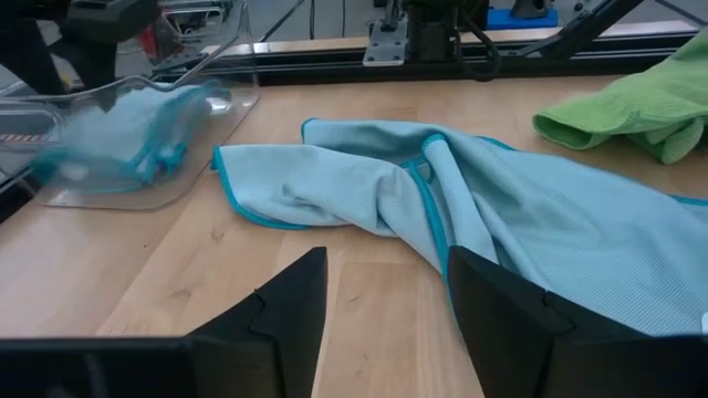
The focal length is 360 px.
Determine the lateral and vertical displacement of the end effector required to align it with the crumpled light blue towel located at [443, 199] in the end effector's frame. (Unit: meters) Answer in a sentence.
Go 0.044 m to the right and 0.021 m down.
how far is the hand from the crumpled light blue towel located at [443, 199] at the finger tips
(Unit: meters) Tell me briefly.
Something like 0.128 m.
